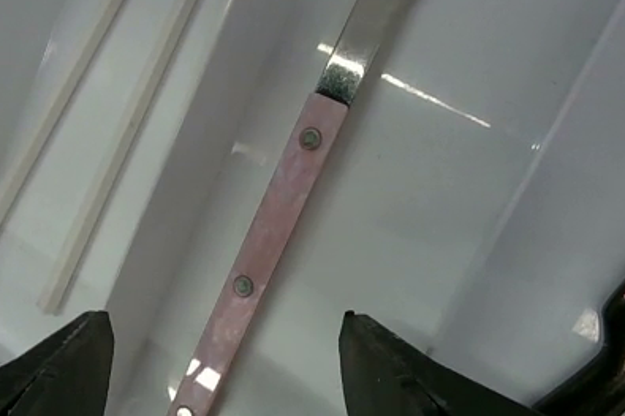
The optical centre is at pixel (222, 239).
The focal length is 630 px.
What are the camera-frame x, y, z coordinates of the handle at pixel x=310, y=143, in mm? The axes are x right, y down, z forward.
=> 25, -27, 175
